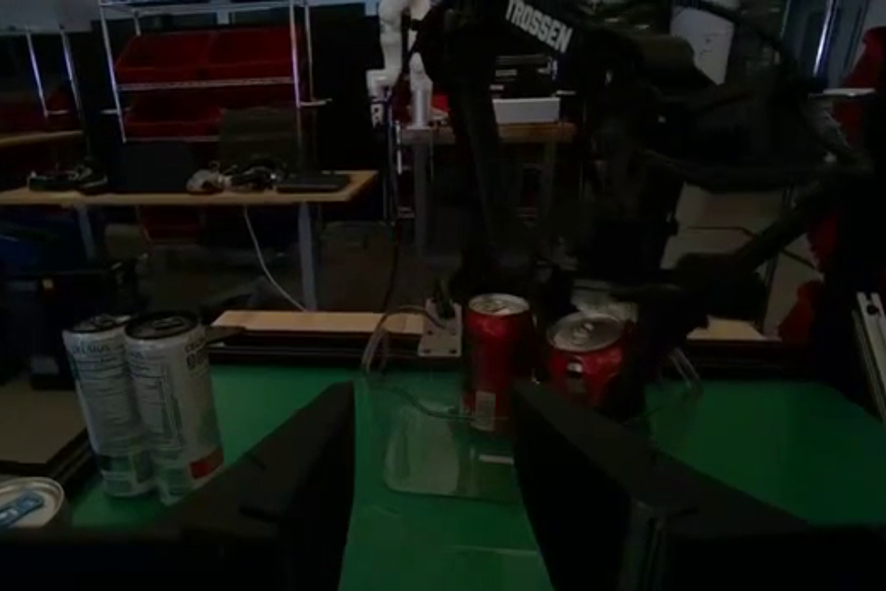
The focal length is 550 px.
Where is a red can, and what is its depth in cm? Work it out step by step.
Position in the image: (500, 314)
Opposite edges: (496, 430), (500, 294)
Span in pixels = sqrt((500 - 496)^2 + (430 - 294)^2) = 136 px
Physical span ≈ 12.7 cm
Depth = focal length * physical span / span in pixels = 550 * 12.7 / 136 = 51.4 cm
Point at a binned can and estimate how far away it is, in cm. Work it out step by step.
Position in the image: (166, 334)
Opposite edges: (141, 411), (213, 401)
Span in pixels = sqrt((213 - 141)^2 + (411 - 401)^2) = 73 px
Physical span ≈ 5.3 cm
Depth = focal length * physical span / span in pixels = 550 * 5.3 / 73 = 39.9 cm
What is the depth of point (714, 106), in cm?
36.1
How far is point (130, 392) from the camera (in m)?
0.42
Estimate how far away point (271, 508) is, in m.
0.06
